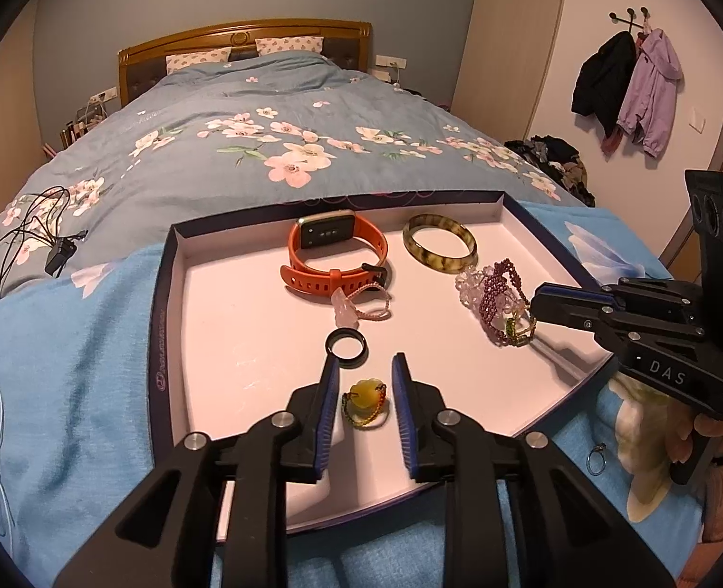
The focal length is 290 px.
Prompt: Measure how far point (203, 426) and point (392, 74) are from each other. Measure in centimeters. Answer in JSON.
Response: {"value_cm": 251}

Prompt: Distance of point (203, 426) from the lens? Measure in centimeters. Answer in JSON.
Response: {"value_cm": 12}

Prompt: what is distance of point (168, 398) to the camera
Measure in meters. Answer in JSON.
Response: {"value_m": 0.10}

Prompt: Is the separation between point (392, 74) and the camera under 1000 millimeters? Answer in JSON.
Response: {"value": false}

